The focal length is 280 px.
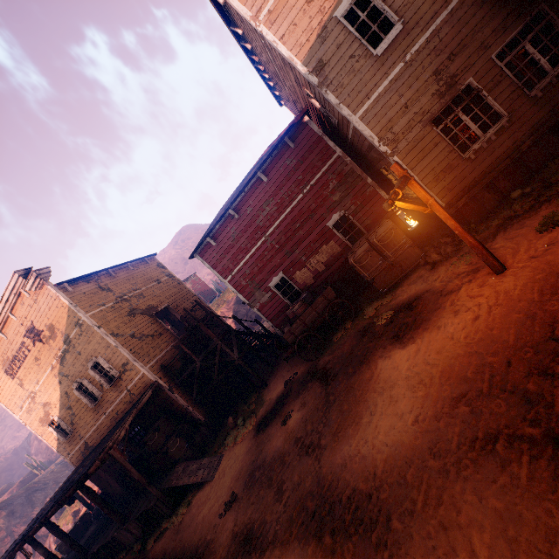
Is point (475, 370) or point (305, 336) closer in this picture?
point (475, 370)

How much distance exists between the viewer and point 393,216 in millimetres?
11688

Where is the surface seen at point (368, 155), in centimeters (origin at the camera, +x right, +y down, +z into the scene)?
(343, -482, 1082)

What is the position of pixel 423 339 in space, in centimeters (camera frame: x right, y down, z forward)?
(342, 142, 666)

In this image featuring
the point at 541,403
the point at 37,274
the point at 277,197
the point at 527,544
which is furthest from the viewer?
the point at 37,274

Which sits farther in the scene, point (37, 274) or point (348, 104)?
point (37, 274)

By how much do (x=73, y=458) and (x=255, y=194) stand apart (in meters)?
19.7

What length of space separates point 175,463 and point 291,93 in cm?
1764

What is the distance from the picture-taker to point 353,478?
5227 mm

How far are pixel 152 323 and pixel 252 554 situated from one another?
523 inches

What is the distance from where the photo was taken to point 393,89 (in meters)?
8.06

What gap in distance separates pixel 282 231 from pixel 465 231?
7.89 m

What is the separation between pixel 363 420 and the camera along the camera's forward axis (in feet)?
20.2

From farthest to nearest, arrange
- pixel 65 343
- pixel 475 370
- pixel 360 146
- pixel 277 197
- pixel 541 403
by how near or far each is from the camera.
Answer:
pixel 65 343 > pixel 277 197 > pixel 360 146 > pixel 475 370 > pixel 541 403

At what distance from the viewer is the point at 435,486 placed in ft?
12.9

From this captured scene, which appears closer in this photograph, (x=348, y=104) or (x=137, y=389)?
(x=348, y=104)

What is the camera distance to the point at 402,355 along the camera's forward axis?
6.81 meters

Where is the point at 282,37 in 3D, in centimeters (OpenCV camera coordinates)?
(9, -714, 827)

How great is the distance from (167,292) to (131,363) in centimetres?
635

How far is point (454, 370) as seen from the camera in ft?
17.1

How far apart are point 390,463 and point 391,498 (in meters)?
0.56

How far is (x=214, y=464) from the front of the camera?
440 inches

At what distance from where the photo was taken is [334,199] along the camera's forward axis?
1196 centimetres
